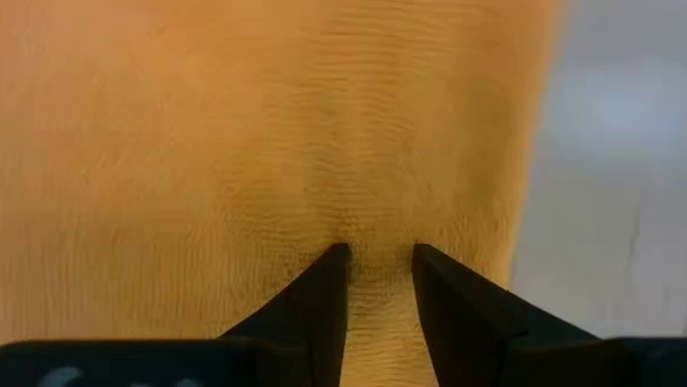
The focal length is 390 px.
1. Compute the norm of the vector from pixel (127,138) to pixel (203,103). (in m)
0.019 m
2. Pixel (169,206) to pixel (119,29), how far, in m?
0.040 m
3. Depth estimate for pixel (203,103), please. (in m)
0.089 m
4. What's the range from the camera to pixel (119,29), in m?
0.081 m
